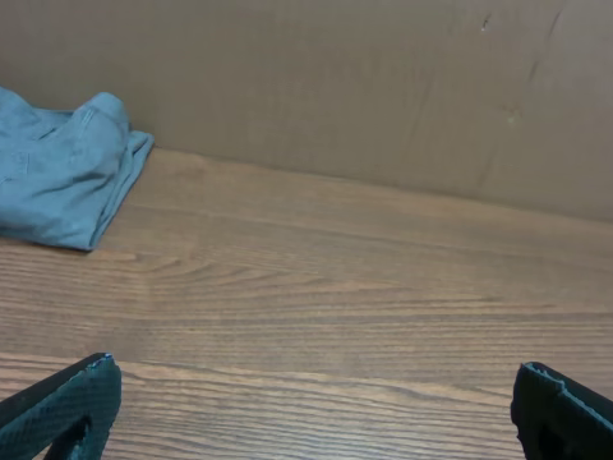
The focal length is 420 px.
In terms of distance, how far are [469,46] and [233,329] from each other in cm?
47.3

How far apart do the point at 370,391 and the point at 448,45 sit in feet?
1.493

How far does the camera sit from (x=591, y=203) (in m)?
0.696

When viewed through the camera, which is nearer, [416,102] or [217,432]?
[217,432]

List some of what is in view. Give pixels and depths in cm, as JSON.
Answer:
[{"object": "brown cardboard wall", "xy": [422, 88], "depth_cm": 57.0}]

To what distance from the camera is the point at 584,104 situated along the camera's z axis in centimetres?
59.9

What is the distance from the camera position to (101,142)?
1.455ft

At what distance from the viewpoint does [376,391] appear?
305mm

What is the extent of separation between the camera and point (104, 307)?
0.325m

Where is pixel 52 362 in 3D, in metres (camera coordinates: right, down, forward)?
(-0.166, 0.087, 0.276)

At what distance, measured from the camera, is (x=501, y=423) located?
0.989 ft

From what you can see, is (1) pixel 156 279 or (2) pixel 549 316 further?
(2) pixel 549 316

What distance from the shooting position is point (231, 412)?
270 mm

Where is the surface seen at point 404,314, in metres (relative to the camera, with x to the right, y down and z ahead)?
(0.092, 0.080, 0.388)

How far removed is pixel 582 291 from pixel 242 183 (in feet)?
1.469

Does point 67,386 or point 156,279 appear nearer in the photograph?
point 67,386

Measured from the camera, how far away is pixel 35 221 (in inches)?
14.12

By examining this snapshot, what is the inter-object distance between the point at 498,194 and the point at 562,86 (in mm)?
183
